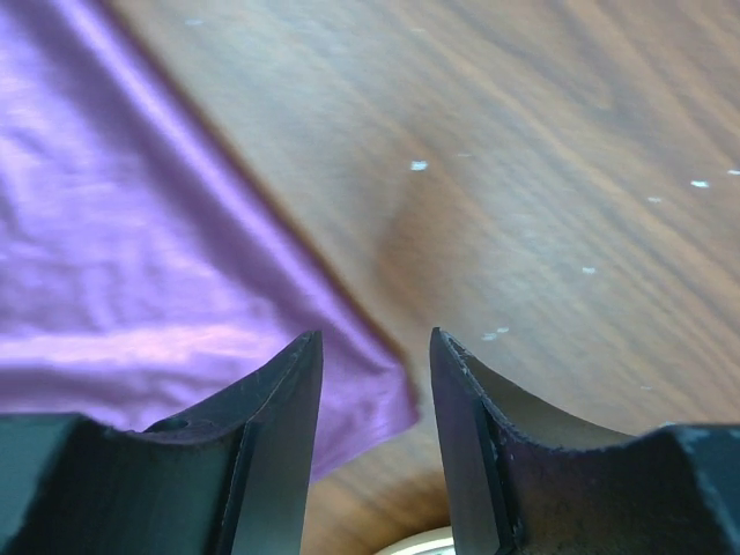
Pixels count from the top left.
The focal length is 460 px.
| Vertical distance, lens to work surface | 0.200 meters |
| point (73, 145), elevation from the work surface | 0.000 meters |
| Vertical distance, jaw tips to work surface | 0.060 meters |
